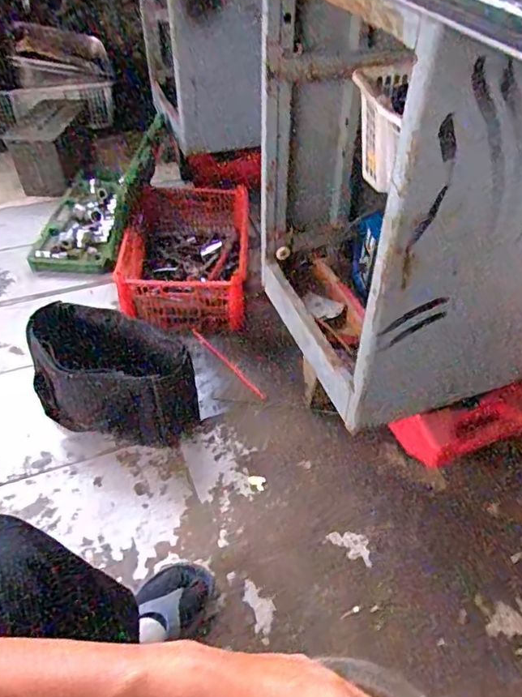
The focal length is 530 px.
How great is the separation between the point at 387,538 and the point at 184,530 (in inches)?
13.43

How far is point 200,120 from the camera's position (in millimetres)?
1436

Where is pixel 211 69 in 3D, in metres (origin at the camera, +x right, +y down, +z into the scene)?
(-0.118, -0.672, 1.290)

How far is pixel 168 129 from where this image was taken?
4.883ft

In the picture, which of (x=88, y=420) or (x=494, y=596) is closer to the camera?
(x=494, y=596)

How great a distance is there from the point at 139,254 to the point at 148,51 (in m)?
0.735

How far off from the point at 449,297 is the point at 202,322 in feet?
2.120

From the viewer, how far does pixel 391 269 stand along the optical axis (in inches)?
23.89

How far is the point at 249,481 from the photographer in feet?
3.167

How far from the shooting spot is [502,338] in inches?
30.92

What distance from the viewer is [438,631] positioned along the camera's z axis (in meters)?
0.786

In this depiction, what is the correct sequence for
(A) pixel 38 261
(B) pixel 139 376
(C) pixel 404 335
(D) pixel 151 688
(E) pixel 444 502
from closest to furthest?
(D) pixel 151 688 < (C) pixel 404 335 < (E) pixel 444 502 < (B) pixel 139 376 < (A) pixel 38 261

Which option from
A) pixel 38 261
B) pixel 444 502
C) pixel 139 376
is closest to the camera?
pixel 444 502

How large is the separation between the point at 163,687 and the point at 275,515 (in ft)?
2.081

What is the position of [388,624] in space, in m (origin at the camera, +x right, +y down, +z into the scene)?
(0.191, 0.413, 0.791)

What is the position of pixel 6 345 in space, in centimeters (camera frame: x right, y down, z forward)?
(-55.3, -0.6, 116.4)

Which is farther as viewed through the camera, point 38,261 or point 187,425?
point 38,261

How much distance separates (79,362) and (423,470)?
0.661 m

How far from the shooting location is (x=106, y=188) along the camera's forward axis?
149.7 cm

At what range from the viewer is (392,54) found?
0.798 metres

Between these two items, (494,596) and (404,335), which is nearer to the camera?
(404,335)

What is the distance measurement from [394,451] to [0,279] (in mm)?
1020

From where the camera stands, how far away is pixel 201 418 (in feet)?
3.492
